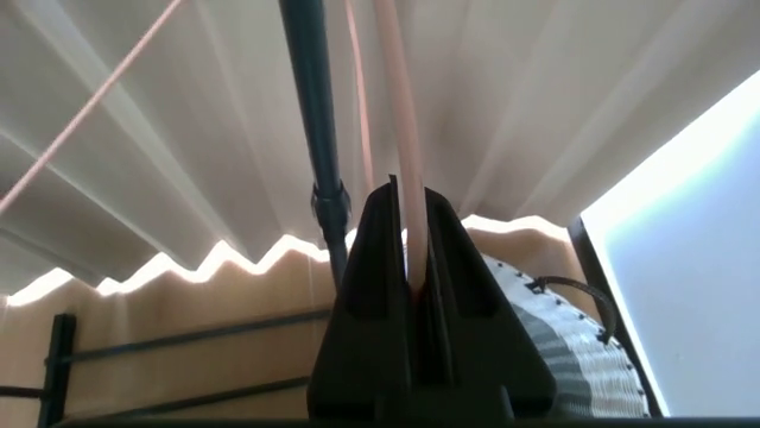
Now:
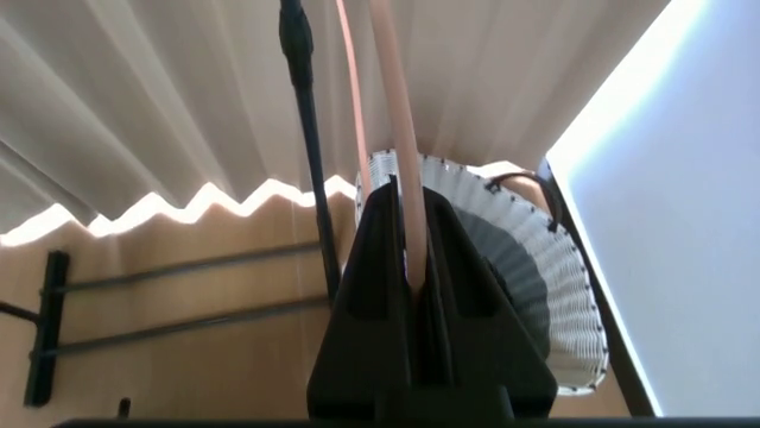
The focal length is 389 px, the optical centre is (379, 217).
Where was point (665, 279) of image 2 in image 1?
[722, 374]
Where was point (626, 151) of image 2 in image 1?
[678, 227]
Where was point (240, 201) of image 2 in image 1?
[253, 260]
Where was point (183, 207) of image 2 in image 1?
[193, 268]
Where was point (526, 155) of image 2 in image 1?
[561, 209]
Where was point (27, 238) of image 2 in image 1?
[33, 297]
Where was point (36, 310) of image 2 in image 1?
[40, 385]
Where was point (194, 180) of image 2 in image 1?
[205, 239]
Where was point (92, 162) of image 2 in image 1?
[98, 233]
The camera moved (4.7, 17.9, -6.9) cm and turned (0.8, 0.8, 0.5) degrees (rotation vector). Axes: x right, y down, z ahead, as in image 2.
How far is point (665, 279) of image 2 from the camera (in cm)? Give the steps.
Match in image 1: (722, 374)
Lens distortion: small
With the camera's turn undone = (722, 374) rotated by (-0.8, -0.8, -0.5) degrees = (716, 375)
Disparity in y = 375 - 279 = 96 px
Pixels from centre = 375 - 217 = 158 px
Depth = (focal length × move down - pixels from centre × move ahead) / disparity = (389 × 17.9 - 158 × (-6.9)) / 96 = (6963.1 - (-1090.2)) / 96 = 8053.3 / 96 = 83.9 cm
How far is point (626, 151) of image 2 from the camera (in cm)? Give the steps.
Match in image 1: (678, 227)
Lens distortion: small
With the camera's turn undone = (678, 227) rotated by (-0.8, -0.8, -0.5) degrees = (670, 230)
Disparity in y = 230 - 151 = 79 px
Pixels from centre = 230 - 217 = 13 px
Depth = (focal length × move down - pixels from centre × move ahead) / disparity = (389 × 17.9 - 13 × (-6.9)) / 79 = (6963.1 - (-89.7)) / 79 = 7052.8 / 79 = 89.3 cm
